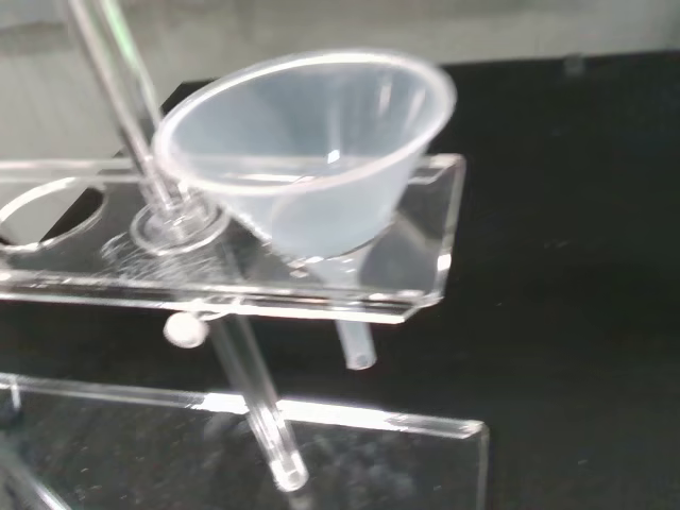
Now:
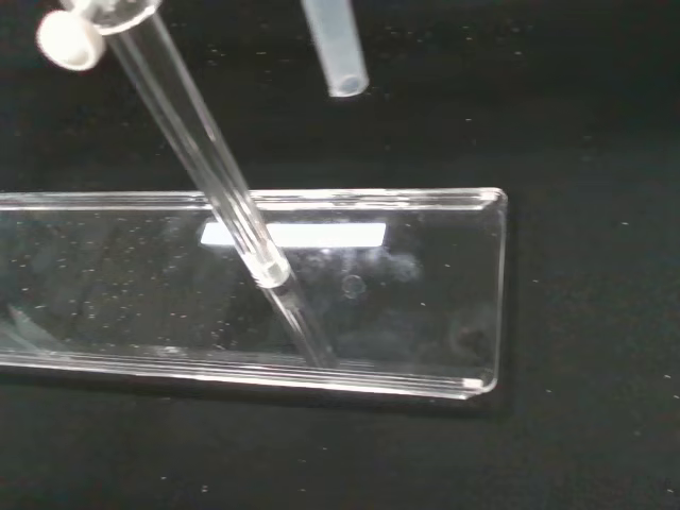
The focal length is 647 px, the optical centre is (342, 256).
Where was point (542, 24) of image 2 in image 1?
[524, 283]
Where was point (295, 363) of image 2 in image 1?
out of view
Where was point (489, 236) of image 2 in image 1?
[472, 463]
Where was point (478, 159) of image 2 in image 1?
[467, 393]
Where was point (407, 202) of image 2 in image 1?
[407, 425]
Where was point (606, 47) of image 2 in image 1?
[573, 308]
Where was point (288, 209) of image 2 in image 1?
[310, 421]
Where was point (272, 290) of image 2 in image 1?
[290, 493]
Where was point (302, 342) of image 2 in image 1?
out of view
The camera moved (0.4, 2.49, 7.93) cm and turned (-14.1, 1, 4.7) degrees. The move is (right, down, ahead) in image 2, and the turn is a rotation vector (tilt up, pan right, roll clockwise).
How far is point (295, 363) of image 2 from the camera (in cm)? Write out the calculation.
Match in image 1: out of view, so can't triangulate
Depth ≈ 26.6 cm
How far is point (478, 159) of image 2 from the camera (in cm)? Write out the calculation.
Match in image 1: (467, 393)
Lens distortion: small
Without the rotation = (467, 393) rotated by (14.1, -1, -4.7) degrees = (457, 222)
Disparity in y = 222 − 159 = 63 px
Pixels from centre = 222 − 256 = -34 px
Depth = (focal length × move down − pixels from centre × move ahead) / disparity = (647 × 2.49 − (-34) × 7.93) / 63 = (1611.03 − (-269.62)) / 63 = 1880.65 / 63 = 29.9 cm
